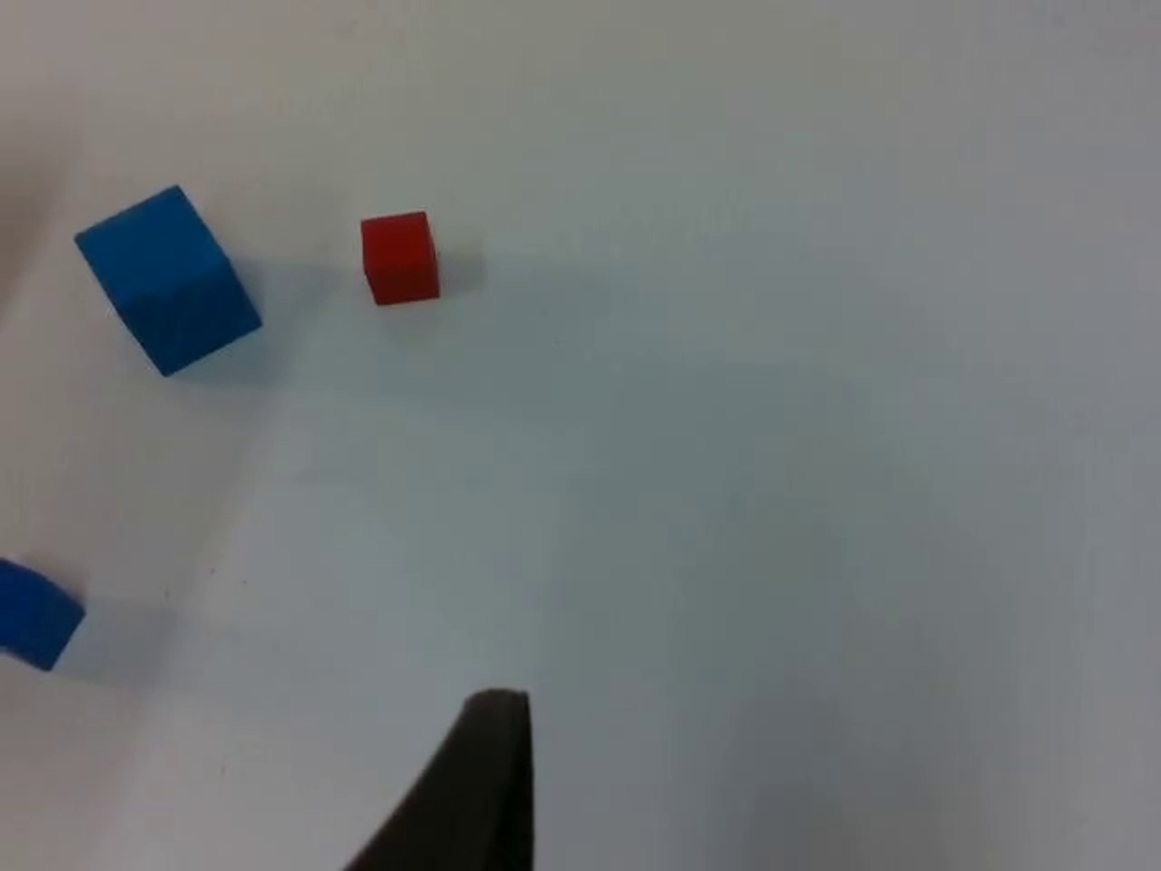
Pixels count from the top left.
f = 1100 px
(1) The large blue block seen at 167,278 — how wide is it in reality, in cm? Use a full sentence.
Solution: The real width of the large blue block seen at 167,278 is roughly 4.9 centimeters.
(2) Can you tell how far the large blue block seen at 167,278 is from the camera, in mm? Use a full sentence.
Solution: Seen from the camera, the large blue block seen at 167,278 lies at a depth of 456 millimeters.
